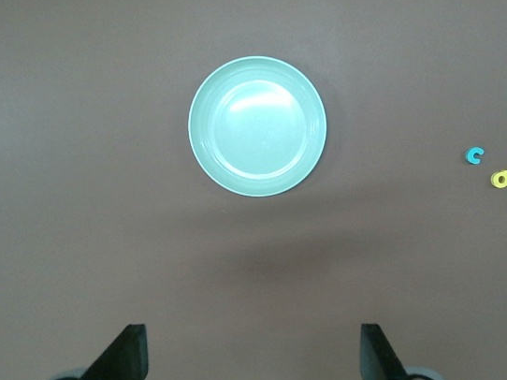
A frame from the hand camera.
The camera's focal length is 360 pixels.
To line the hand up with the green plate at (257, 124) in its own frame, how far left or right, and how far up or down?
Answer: left by 0.020 meters and up by 0.132 meters
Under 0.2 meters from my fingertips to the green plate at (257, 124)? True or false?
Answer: false
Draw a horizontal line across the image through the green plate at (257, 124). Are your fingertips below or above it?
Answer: below
